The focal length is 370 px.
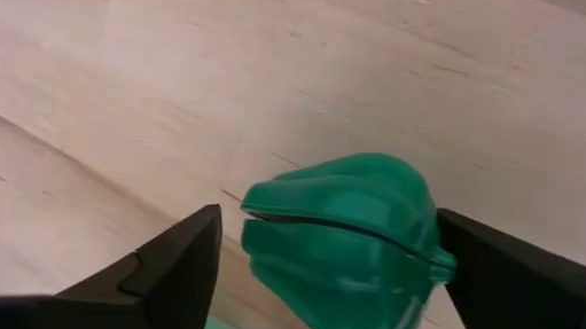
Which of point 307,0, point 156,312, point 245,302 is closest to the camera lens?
point 156,312

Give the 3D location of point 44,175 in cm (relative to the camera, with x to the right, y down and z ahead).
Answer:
(-11.2, 0.5, 16.4)

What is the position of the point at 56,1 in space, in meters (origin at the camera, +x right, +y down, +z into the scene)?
(-0.090, -0.062, 0.138)

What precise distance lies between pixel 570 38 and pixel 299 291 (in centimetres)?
9.2

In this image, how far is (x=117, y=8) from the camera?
0.426ft

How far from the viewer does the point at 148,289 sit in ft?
0.197

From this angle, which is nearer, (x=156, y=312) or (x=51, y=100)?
(x=156, y=312)

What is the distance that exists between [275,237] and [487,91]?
0.225ft

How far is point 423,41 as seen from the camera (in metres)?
0.101

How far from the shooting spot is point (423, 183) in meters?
0.098

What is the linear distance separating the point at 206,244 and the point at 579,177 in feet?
0.320

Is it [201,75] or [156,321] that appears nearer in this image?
[156,321]

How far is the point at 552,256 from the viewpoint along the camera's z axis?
0.077m

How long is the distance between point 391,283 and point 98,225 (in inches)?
5.14

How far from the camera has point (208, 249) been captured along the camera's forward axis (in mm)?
90

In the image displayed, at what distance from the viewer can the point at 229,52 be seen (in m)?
0.120

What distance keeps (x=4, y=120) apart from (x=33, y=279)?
8.0 centimetres

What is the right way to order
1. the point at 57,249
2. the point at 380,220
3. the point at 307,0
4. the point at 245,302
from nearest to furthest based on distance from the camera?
the point at 380,220
the point at 307,0
the point at 245,302
the point at 57,249

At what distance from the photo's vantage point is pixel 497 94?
0.325ft

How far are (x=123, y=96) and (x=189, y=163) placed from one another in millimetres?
36

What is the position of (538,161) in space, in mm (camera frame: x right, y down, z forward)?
(66, -1, 100)

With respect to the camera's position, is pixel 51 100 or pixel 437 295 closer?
pixel 437 295

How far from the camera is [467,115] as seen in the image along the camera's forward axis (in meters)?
0.102
